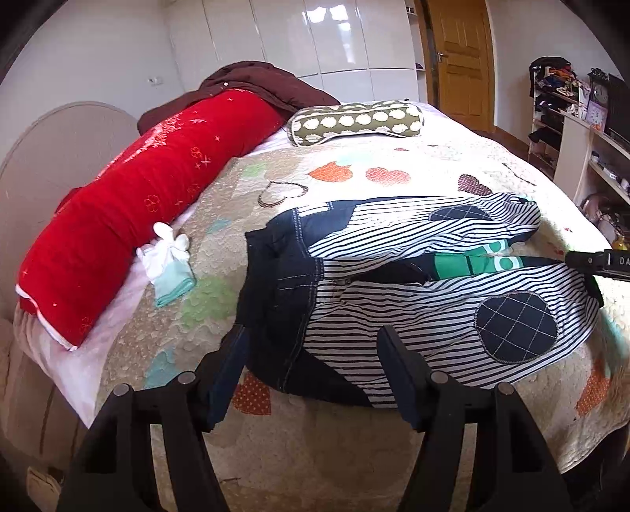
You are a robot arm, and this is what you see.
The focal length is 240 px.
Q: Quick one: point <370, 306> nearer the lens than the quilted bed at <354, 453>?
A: No
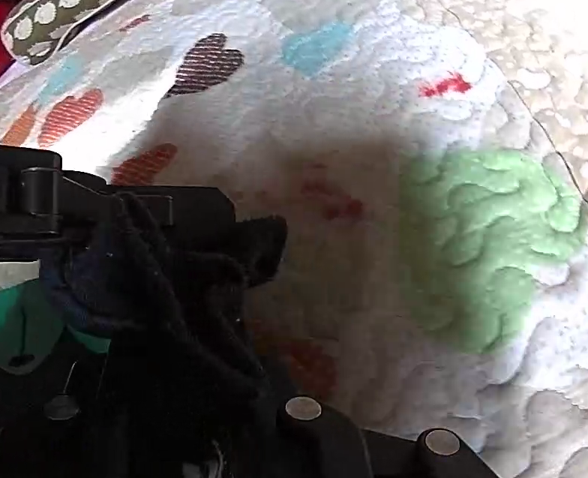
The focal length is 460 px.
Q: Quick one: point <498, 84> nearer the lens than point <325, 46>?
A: Yes
